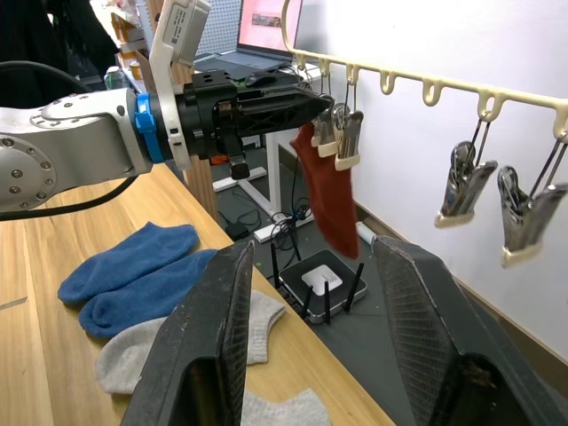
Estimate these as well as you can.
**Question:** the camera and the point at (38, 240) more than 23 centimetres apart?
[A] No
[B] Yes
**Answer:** [B]

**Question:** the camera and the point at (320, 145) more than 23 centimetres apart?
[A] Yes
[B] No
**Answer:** [A]

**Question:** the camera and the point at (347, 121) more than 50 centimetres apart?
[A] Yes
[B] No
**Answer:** [B]

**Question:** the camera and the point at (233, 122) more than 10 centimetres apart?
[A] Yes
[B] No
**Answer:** [A]

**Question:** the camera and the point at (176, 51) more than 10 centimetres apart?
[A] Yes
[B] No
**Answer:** [A]

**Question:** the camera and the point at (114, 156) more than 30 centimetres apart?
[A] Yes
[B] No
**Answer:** [B]

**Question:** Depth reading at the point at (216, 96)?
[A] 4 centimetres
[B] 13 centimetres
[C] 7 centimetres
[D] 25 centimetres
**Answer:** [D]

